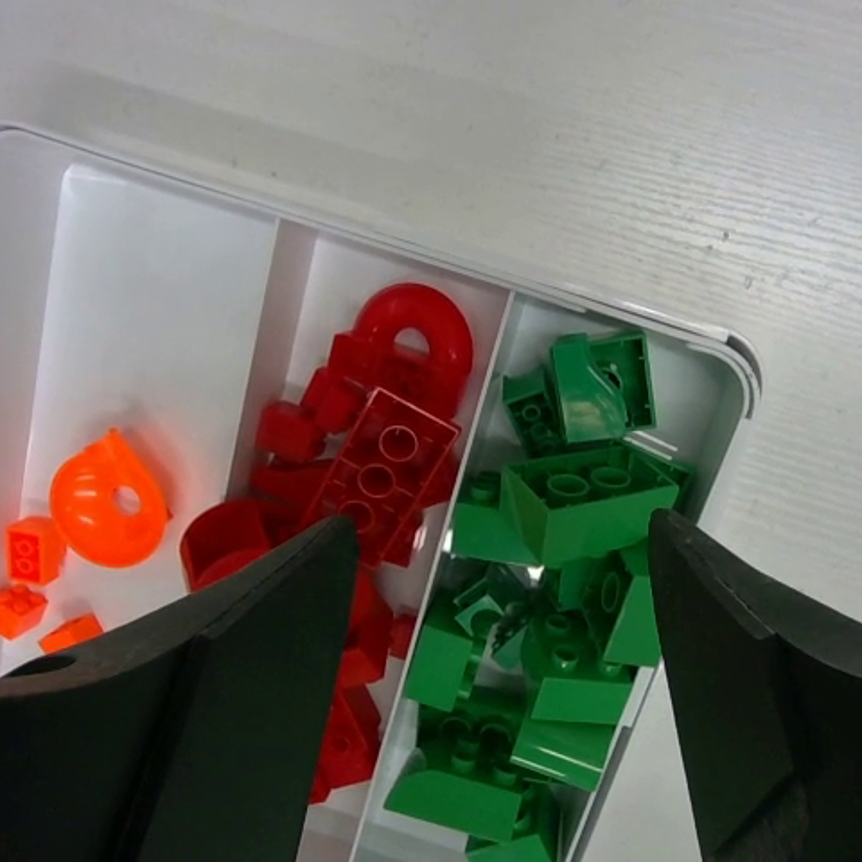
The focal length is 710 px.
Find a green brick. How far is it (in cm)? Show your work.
Position in the image: (577, 503)
Edge pixels: (514, 522), (670, 479)
Size in the image = √((670 − 514)² + (522 − 479)²) = 162 px
Actual size ≈ 5.2 cm
Depth = focal length × actual size ÷ size in the image = 710 × 5.2 ÷ 162 = 22.8 cm
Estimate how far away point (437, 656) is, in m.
0.254
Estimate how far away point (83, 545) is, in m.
0.274
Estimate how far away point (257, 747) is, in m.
0.095
